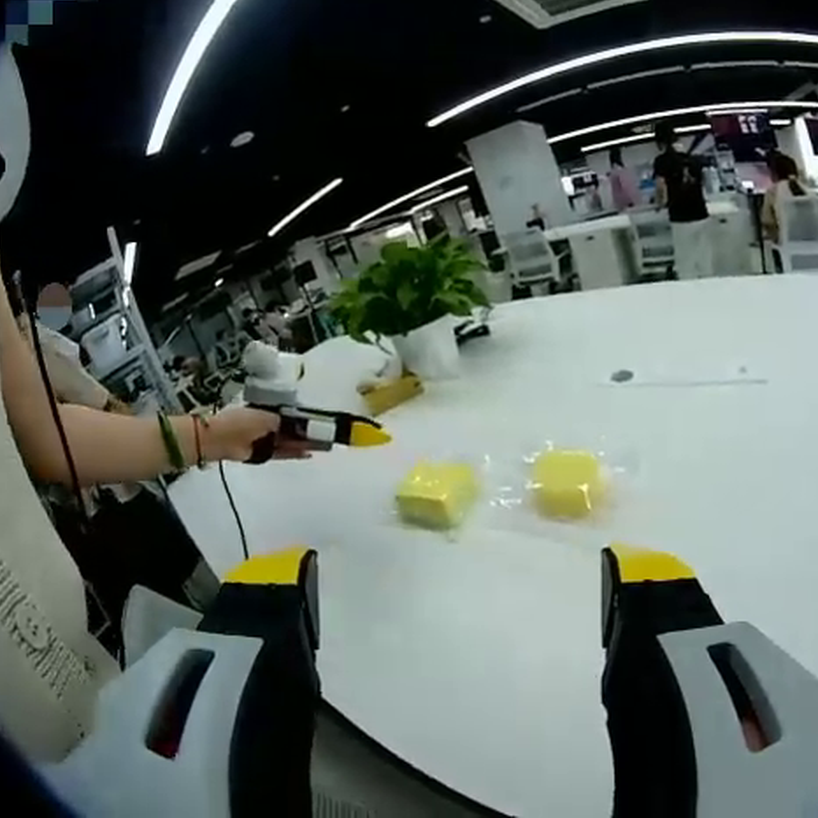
The small yellow box @ (439, 492): how wide, in mm? No need to be exact. Answer: Approx. 95 mm
